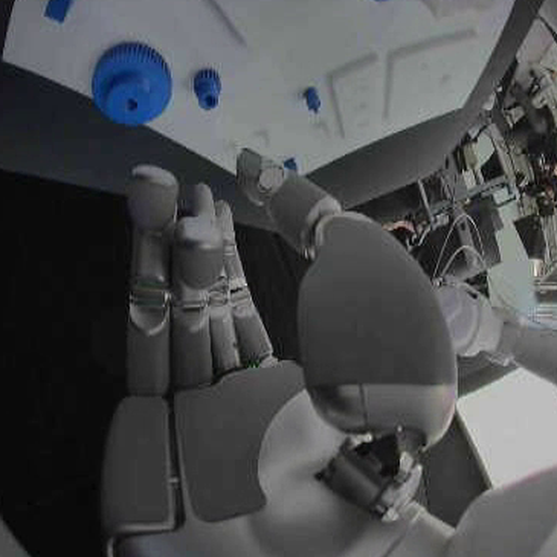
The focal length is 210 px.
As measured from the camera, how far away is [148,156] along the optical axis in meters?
0.186

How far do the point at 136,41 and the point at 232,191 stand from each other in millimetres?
266

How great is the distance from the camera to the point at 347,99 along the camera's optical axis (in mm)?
177

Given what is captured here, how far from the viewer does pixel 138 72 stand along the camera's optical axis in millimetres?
85

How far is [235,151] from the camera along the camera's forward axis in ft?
0.757

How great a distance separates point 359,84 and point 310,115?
0.205ft

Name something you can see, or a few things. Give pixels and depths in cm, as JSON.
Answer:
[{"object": "gear", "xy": [132, 83], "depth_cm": 8.5}]

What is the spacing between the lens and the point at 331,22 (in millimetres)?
97

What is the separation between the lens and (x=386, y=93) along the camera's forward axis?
17.6 centimetres

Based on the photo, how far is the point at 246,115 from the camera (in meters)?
0.177

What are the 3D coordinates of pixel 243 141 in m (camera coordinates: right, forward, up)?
(-0.041, 0.215, 0.127)

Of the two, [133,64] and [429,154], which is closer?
[133,64]

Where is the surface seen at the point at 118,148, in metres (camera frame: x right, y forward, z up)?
(-0.166, 0.154, 0.101)

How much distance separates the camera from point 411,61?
13.0 centimetres

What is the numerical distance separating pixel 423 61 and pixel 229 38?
0.638 feet

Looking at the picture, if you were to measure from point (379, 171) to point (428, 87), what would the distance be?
0.894ft

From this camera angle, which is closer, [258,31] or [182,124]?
[258,31]

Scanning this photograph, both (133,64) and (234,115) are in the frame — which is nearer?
(133,64)
